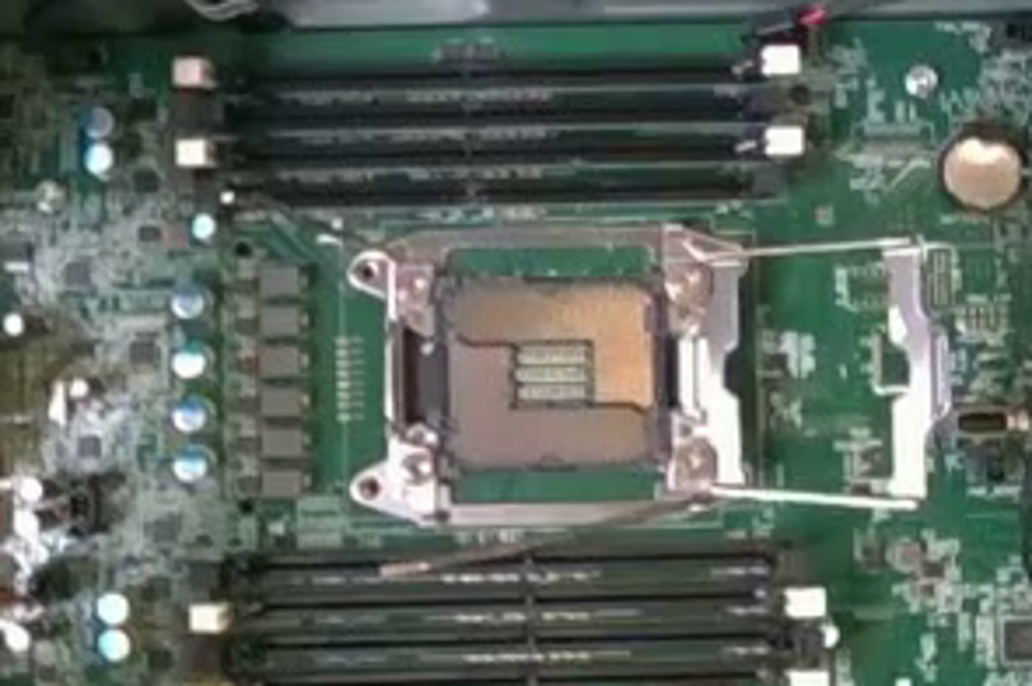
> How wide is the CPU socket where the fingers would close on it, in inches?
Approx. 3.4 inches
